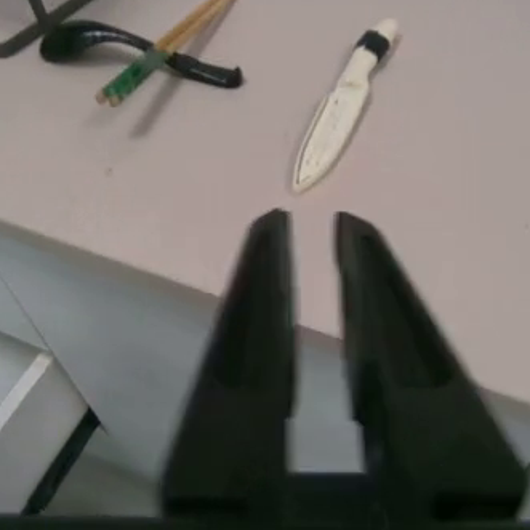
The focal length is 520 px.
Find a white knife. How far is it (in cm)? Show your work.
Location: (337, 114)
Endpoints: (325, 96), (361, 114)
Span in the image = sqrt((361 - 325)^2 + (114 - 96)^2) = 40 px
Real span ≈ 2.9 cm
Distance = focal length * real span / span in the image = 520 * 2.9 / 40 = 37.7 cm
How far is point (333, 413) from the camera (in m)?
0.340
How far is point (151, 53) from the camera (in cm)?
38.5
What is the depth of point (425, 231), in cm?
30.5
